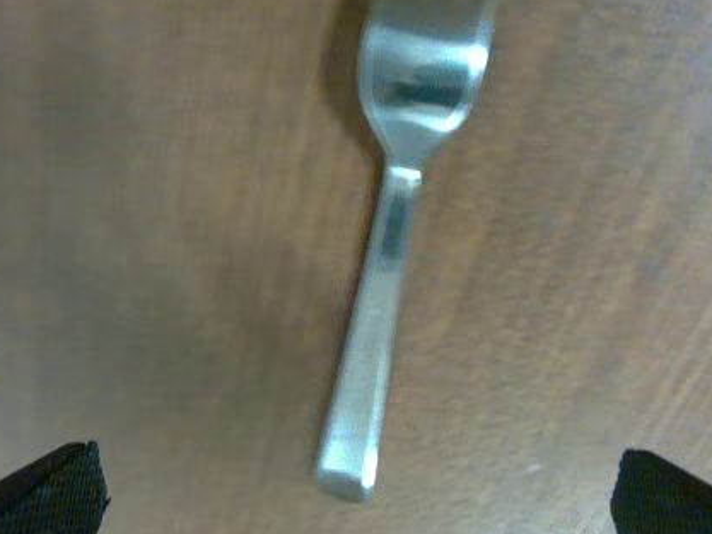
Prompt: Relative to the surface at column 702, row 224, how far back does the surface at column 222, row 154 sit? Use a full sentence.
Response: Seen from the camera, the surface at column 222, row 154 lies further off than the surface at column 702, row 224 by about 0.025 metres.

Prompt: Estimate depth: the surface at column 427, row 347. Use a full sentence.
Response: The distance from the camera to the surface at column 427, row 347 is 0.169 metres.

Prompt: How far from the camera would you say the surface at column 695, row 481 is? Use a full sentence.
Response: In camera coordinates, the surface at column 695, row 481 has a depth of 0.078 metres.

Prompt: Tell me the distance from the viewpoint to the surface at column 267, row 162. Use a full sentence.
Response: The surface at column 267, row 162 has a depth from the camera of 0.161 metres.

Prompt: How far back from the lens is the surface at column 243, row 476? Use a full sentence.
Response: The depth of the surface at column 243, row 476 is 0.205 metres.

Prompt: Give me the range from the camera to the surface at column 270, row 495. Use a full sentence.
Response: The camera is separated from the surface at column 270, row 495 by 0.204 metres.

